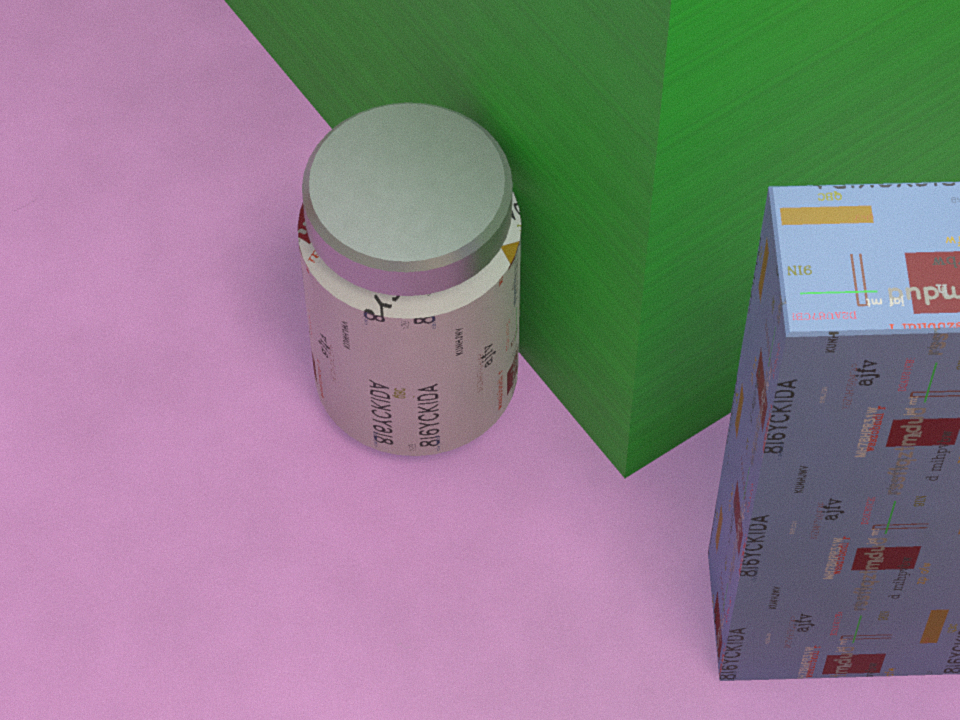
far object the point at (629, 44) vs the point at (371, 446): point at (371, 446)
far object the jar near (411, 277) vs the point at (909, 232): jar near (411, 277)
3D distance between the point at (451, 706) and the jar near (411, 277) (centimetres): 12.2
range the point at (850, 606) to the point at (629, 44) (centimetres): 16.8
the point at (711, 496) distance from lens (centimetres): 68.4
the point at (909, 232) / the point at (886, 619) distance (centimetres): 14.2
